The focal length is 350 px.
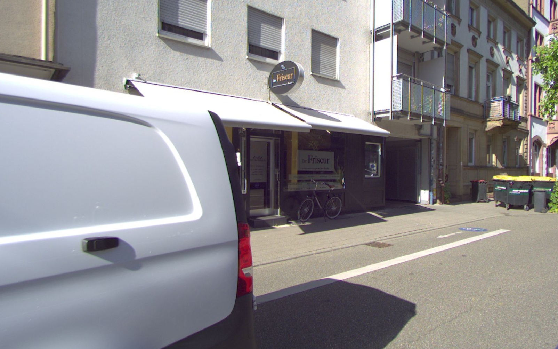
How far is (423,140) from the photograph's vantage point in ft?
48.4

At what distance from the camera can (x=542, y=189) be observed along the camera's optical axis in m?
13.3

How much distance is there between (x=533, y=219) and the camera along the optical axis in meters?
10.8

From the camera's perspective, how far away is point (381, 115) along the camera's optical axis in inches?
467

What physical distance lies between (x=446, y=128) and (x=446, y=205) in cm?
342

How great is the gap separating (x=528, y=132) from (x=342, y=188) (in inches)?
711

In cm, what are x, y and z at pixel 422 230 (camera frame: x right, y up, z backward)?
(388, -144, -909)

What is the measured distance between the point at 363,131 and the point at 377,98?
2.80 meters

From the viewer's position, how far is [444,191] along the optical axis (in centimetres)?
1477

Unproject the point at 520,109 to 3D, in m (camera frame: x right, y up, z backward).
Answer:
(13.28, 3.43, -18.20)

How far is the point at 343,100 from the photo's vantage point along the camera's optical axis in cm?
1109

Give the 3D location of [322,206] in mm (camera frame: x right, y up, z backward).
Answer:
(1306, -896, -10048)

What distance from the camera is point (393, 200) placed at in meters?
15.4

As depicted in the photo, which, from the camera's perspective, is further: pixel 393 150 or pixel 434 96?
pixel 393 150

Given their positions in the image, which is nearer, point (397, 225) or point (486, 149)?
point (397, 225)

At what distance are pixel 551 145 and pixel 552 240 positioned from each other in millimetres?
24297

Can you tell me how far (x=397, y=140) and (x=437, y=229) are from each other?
747 cm

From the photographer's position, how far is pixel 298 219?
9.88 meters

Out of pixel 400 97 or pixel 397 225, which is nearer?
pixel 397 225

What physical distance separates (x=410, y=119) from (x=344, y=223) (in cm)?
564

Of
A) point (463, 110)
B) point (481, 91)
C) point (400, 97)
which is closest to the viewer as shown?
point (400, 97)

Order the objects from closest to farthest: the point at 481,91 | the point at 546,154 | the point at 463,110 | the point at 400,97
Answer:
the point at 400,97 < the point at 463,110 < the point at 481,91 < the point at 546,154

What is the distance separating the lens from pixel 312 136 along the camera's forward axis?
12.3m
